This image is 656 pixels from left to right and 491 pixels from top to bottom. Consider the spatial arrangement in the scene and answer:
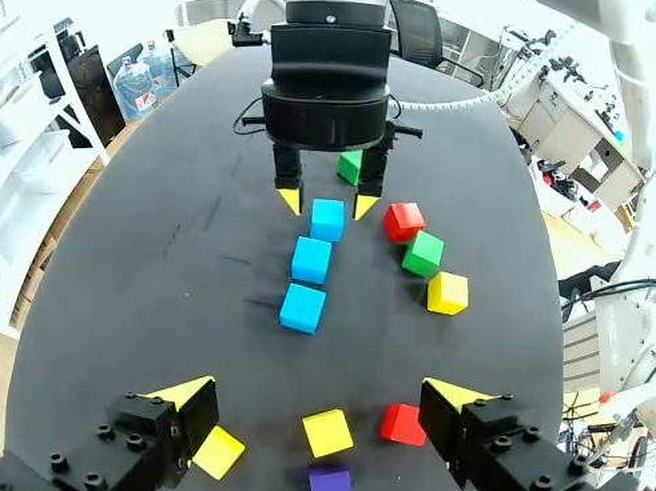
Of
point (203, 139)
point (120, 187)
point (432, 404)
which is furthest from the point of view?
point (203, 139)

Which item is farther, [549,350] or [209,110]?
[209,110]

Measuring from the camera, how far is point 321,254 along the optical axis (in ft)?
0.80

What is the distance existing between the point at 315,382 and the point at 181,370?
0.393 ft

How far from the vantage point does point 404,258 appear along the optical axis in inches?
11.34

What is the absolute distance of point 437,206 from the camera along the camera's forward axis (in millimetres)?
334

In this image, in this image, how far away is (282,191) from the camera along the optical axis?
0.825 feet

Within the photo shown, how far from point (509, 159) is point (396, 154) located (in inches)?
9.98

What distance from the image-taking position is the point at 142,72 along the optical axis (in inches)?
51.23

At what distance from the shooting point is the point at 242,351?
22.1cm

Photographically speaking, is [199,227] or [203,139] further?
[203,139]

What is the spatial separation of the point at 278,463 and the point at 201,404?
0.15 meters

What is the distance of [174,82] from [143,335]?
2.08 metres

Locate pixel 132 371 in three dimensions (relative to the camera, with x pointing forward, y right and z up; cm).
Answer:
(19.3, -18.0, -11.0)

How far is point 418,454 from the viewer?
18.9 cm

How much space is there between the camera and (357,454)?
18.6 centimetres

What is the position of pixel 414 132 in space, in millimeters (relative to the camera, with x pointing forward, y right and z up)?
(198, 66, 88)

